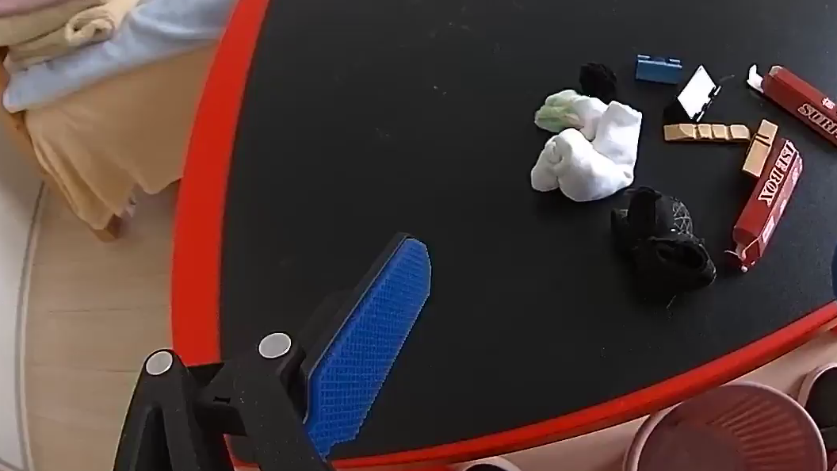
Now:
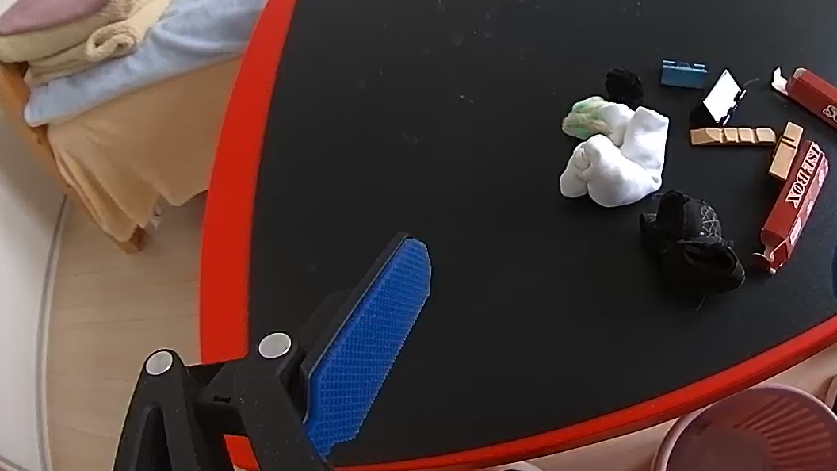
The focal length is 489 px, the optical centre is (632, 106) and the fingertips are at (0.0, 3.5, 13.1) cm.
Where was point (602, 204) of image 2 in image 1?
[573, 199]
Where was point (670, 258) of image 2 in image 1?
[641, 255]
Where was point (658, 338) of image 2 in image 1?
[625, 335]
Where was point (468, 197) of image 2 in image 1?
[442, 192]
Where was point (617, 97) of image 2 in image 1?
[591, 91]
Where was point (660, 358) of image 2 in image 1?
[625, 356]
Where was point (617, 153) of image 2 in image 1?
[588, 147]
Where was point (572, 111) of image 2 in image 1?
[545, 104]
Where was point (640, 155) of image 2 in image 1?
[612, 149]
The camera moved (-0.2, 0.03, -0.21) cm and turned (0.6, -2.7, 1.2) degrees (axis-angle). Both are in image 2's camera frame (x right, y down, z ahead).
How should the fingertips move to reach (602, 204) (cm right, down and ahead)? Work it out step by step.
Same point in image 1: (573, 199)
Lens distortion: small
Without the rotation = (573, 199) rotated by (-0.6, 2.7, -1.2) degrees = (598, 205)
Shift in x = 598 - 602 = -4 px, too small to triangulate
Depth ≈ 27.1 cm
Right of the camera = (x - centre x) * depth / focal length = (602 - 632) * 27.1 / 489 = -1.7 cm
Down from the camera = (y - centre y) * depth / focal length = (204 - 106) * 27.1 / 489 = 5.4 cm
From the fingertips = (right, down, depth) - fingertips = (-1.7, 5.4, 27.1) - (0.0, 3.5, 13.1) = (-1.7, 1.9, 14.0) cm
If I closed now, would that point be between the fingertips? no
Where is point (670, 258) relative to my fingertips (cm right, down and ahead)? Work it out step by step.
Same point in image 1: (641, 255)
Lens distortion: small
Without the rotation = (641, 255) rotated by (-0.6, 2.7, -1.2) degrees = (667, 260)
Shift in x = 667 - 670 = -3 px, too small to triangulate
Depth ≈ 24.0 cm
Right of the camera ≈ 1.9 cm
Down from the camera ≈ 7.8 cm
From the fingertips = (right, down, depth) - fingertips = (1.9, 7.8, 24.0) - (0.0, 3.5, 13.1) = (1.9, 4.3, 10.9) cm
If I closed now, would that point be between the fingertips? no
